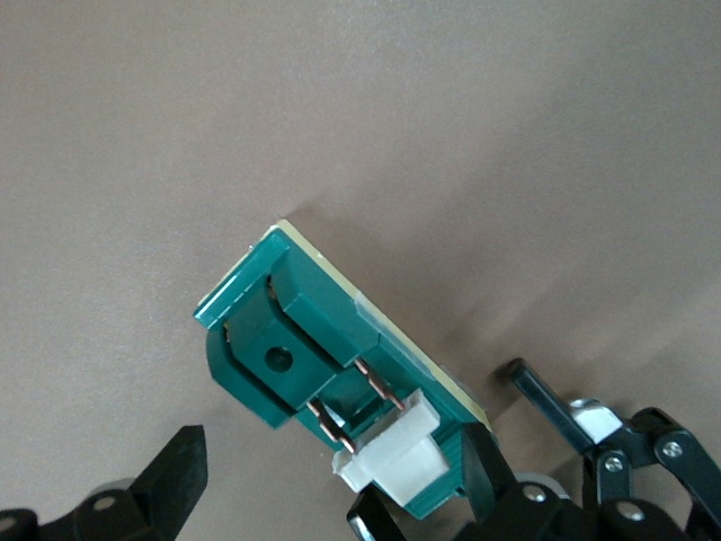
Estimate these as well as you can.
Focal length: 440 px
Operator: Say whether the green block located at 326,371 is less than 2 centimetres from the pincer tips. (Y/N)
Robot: N
